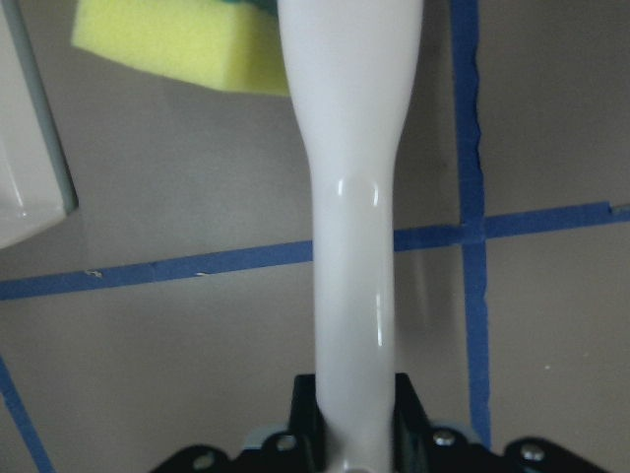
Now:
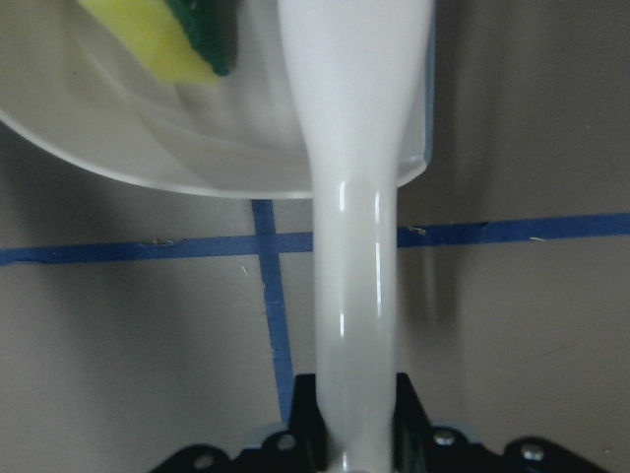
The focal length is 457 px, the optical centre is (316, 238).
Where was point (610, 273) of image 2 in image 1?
[282, 300]
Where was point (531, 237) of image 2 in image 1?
[202, 272]
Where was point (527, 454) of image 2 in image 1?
on the gripper
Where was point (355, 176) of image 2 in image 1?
moved
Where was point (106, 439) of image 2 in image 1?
out of view
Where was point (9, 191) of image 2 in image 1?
out of view
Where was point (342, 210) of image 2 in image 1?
moved
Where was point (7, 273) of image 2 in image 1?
out of view
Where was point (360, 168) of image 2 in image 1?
moved
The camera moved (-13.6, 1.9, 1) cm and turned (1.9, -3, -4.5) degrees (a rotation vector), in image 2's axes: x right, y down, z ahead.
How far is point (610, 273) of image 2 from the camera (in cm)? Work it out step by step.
In image 1: (282, 300)
Lens distortion: small
With the camera's turn undone = (282, 300) rotated by (-1.9, 3, 4.5) degrees = (300, 313)
Parallax in x = 300 - 610 = -310 px
Pixels from centre = 300 - 316 = -16 px
Depth = (focal length · move right - pixels from centre · move ahead) / parallax = (457 · (-13.6) - (-16) · 1) / (-310) = (-6215.2 - (-16)) / (-310) = -6199.2 / (-310) = 20.0 cm
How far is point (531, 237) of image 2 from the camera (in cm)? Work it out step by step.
In image 1: (202, 272)
Lens distortion: small
With the camera's turn undone = (202, 272) rotated by (-1.9, 3, 4.5) degrees = (224, 279)
Parallax in x = 224 - 531 = -307 px
Pixels from centre = 224 - 316 = -92 px
Depth = (focal length · move right - pixels from centre · move ahead) / parallax = (457 · (-13.6) - (-92) · 1) / (-307) = (-6215.2 - (-92)) / (-307) = -6123.2 / (-307) = 19.9 cm
